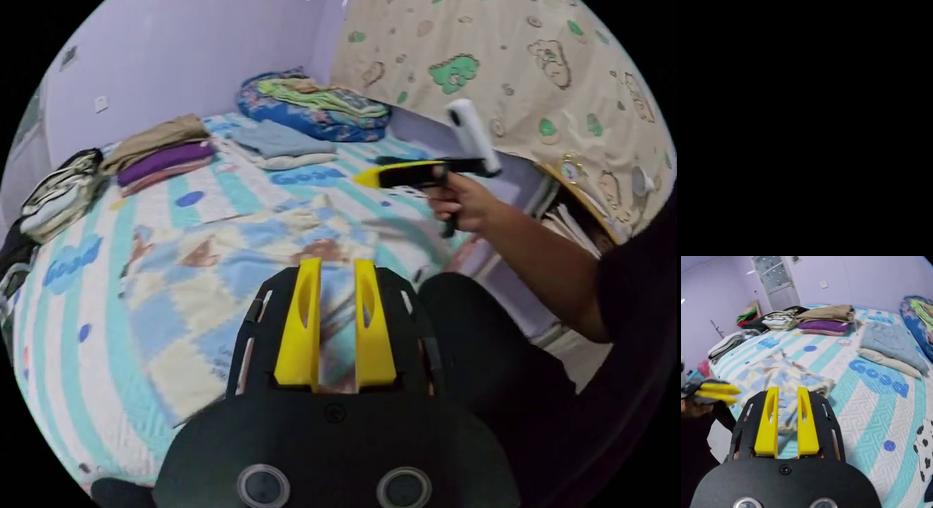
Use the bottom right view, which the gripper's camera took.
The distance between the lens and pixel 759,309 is 84.8 inches.
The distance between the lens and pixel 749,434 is 2.3 inches.
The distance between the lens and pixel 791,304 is 69.0 inches.
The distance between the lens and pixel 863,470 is 6.6 inches.
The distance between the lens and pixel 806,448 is 2.3 inches.
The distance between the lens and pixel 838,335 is 23.8 inches.
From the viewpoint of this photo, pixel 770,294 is 70.0 inches away.
